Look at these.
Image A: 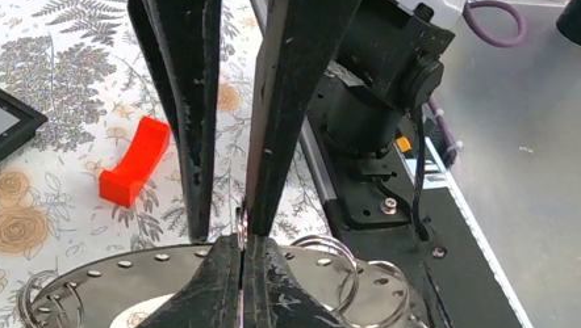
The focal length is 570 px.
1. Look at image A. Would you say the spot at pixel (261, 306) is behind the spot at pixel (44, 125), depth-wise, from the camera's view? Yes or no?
no
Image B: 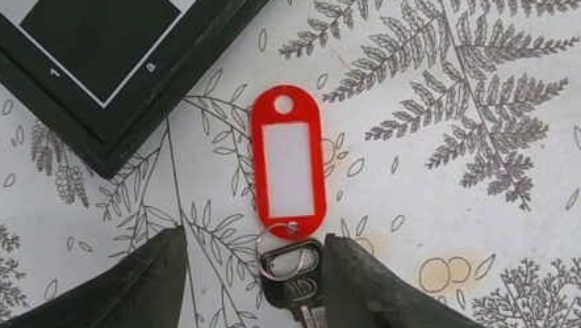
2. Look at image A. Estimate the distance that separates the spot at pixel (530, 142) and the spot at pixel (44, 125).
468 millimetres
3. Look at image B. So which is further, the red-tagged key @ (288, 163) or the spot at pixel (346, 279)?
the red-tagged key @ (288, 163)
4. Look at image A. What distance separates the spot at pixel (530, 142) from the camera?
591 millimetres
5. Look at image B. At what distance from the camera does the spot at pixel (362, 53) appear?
179 millimetres
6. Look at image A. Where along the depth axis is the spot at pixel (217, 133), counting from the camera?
499 millimetres
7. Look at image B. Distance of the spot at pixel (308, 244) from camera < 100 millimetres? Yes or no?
no
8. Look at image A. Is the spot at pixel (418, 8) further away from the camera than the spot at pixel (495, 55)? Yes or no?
no
